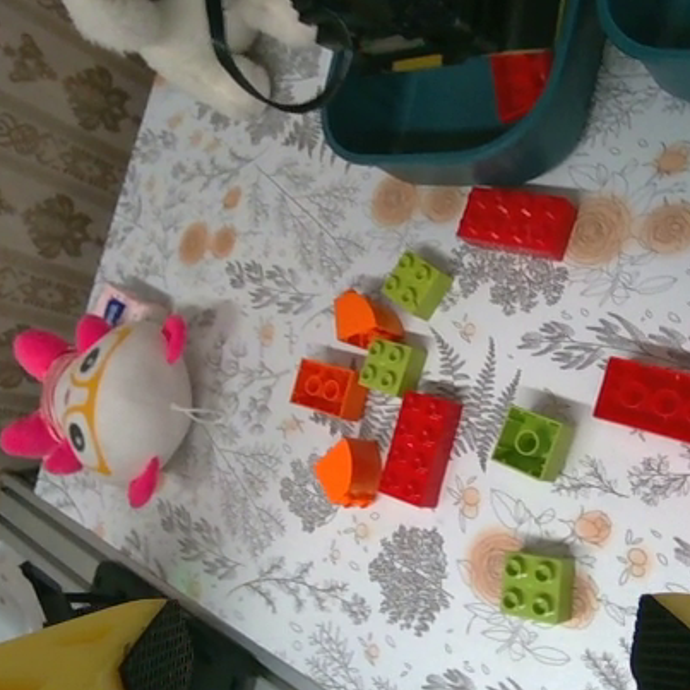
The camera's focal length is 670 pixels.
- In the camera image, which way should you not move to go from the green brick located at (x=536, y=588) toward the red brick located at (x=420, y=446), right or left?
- Right
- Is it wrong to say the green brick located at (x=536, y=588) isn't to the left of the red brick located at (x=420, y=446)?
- No
